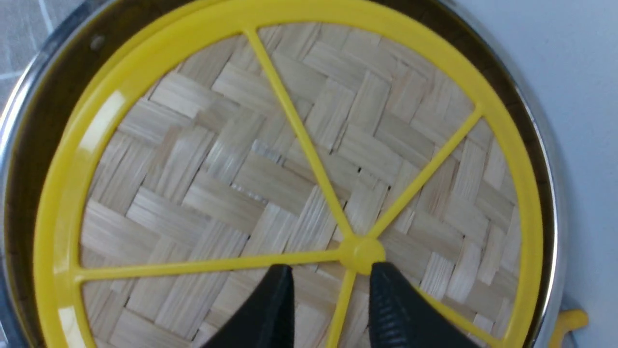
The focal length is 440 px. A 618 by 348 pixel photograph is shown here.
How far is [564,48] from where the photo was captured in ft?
0.83

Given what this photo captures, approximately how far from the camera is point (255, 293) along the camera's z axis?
9.6 cm

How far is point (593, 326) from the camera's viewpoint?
308 mm

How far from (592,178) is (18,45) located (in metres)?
0.34

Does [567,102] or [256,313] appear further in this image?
[567,102]

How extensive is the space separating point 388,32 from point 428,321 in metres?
0.18

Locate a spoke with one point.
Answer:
[305, 140]

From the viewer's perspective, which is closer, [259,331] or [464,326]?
[259,331]

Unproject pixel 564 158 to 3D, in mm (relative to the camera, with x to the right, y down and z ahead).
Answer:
(155, -15, 278)

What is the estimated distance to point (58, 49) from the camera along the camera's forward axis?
0.655 ft

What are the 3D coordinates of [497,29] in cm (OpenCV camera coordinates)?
(11.4, -9.7, 28.0)

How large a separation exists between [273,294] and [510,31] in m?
0.25

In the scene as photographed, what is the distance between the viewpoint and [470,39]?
0.847 feet

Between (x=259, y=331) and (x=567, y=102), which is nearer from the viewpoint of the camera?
(x=259, y=331)

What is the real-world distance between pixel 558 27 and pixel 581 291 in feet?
0.59

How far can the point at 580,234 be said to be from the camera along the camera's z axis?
0.954 ft

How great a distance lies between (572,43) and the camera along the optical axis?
0.25 meters

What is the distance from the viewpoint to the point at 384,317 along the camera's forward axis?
0.10 m
